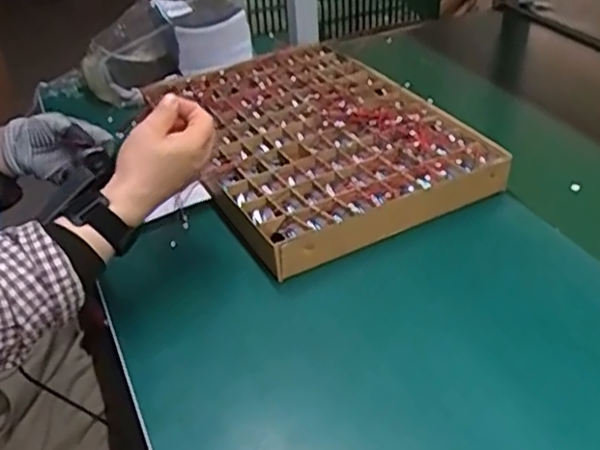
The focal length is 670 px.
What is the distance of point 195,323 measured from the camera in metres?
0.605

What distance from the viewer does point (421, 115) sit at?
0.823 m

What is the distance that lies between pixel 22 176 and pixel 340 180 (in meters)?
0.413

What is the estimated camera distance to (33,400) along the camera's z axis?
0.714m

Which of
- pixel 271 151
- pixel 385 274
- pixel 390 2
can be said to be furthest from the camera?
pixel 390 2

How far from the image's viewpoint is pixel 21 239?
1.771 ft

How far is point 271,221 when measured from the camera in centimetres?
67.4

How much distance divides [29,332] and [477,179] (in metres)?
0.463

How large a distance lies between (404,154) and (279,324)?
262mm

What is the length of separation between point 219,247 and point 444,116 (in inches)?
12.95

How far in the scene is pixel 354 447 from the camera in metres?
0.492

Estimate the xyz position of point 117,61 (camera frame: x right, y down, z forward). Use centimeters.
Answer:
(-28.4, -25.5, 103.7)

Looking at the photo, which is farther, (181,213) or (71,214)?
(181,213)

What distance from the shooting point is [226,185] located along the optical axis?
72.2 centimetres

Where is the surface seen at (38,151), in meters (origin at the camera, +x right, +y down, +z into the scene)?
(-0.316, -0.089, 0.804)

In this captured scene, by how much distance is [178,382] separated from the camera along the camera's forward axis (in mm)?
556

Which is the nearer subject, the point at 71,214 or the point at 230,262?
the point at 71,214

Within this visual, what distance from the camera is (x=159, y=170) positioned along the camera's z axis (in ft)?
1.918

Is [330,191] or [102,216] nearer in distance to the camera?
[102,216]

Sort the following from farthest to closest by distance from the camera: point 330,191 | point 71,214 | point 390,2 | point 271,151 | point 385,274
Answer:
1. point 390,2
2. point 271,151
3. point 330,191
4. point 385,274
5. point 71,214

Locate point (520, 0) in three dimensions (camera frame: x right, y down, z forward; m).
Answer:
(0.417, -0.425, 1.262)

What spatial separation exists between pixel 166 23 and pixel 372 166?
0.422 meters

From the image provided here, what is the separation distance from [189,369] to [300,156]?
0.989 feet
